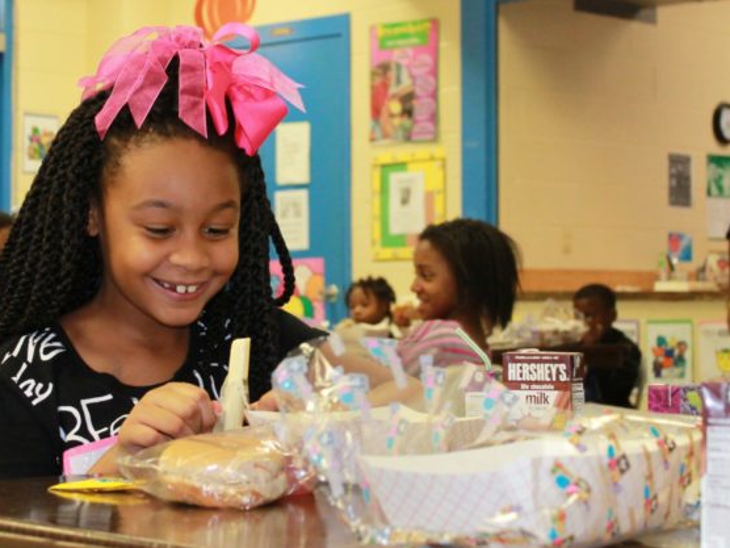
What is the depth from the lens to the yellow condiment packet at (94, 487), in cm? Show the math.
Edges: (49, 488), (138, 488)
True size parallel to the image plane: about 7.0 cm
Size in the image = 138 - 49 = 89 px
Focal length: about 1610 px
Depth = focal length * true size / size in the image = 1610 * 7.0 / 89 = 126.6 cm
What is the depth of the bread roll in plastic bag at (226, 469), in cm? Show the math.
Edges: (133, 485), (304, 460)
True size parallel to the image plane: about 12.7 cm
Size in the image = sqrt((304 - 133)^2 + (485 - 460)^2) = 173 px
Depth = focal length * true size / size in the image = 1610 * 12.7 / 173 = 118.2 cm
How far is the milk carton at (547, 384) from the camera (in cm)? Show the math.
Edges: (504, 384), (583, 385)
True size parallel to the image plane: about 6.9 cm
Size in the image = sqrt((583 - 504)^2 + (385 - 384)^2) = 79 px
Depth = focal length * true size / size in the image = 1610 * 6.9 / 79 = 140.6 cm
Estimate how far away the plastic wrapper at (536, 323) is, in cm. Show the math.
Edges: (490, 337), (584, 331)
True size parallel to the image plane: about 32.0 cm
Size in the image = sqrt((584 - 490)^2 + (337 - 331)^2) = 94 px
Depth = focal length * true size / size in the image = 1610 * 32.0 / 94 = 548.1 cm
